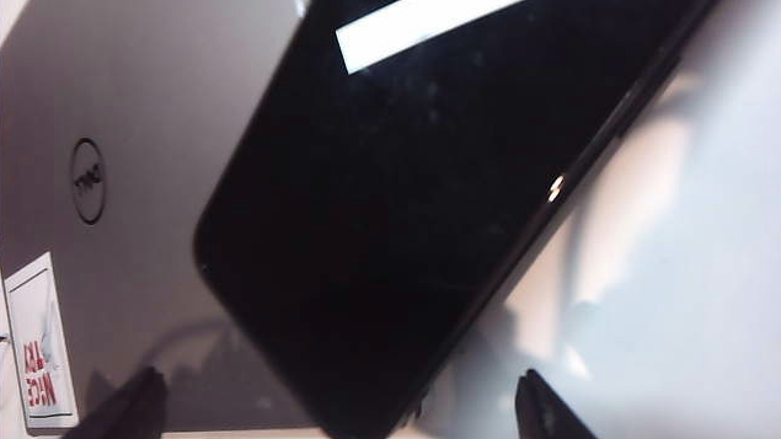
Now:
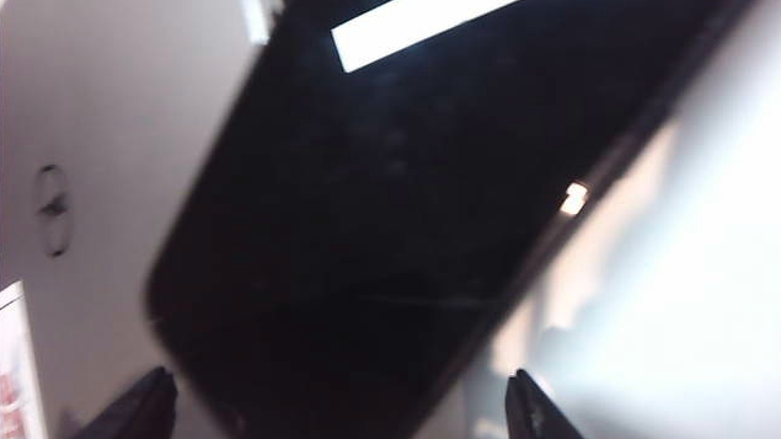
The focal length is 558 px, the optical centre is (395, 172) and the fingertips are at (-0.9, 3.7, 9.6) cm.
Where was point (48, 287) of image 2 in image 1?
[81, 254]
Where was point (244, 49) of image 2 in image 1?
[291, 21]
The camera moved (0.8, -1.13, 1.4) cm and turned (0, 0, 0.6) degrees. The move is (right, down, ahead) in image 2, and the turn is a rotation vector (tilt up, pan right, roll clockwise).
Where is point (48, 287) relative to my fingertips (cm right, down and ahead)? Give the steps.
Match in image 1: (81, 254)
Lens distortion: small
Without the rotation = (81, 254) rotated by (0, 0, -0.6) degrees = (82, 257)
Disparity in x = 82 - 48 = 34 px
Pixels from centre = 82 - 395 = -313 px
Depth = (focal length · move right - pixels from centre · move ahead) / disparity = (558 · 0.8 - (-313) · 1.4) / 34 = (446.4 - (-438.2)) / 34 = 884.6 / 34 = 26.0 cm
Right of the camera = (x - centre x) · depth / focal length = (48 - 395) · 26.0 / 558 = -16.2 cm
Down from the camera = (y - centre y) · depth / focal length = (287 - 172) · 26.0 / 558 = 5.4 cm
From the fingertips = (right, down, depth) - fingertips = (-16.2, 5.4, 26.0) - (-0.9, 3.7, 9.6) = (-15.3, 1.7, 16.4) cm
Would closing now pinch that exact spot? no
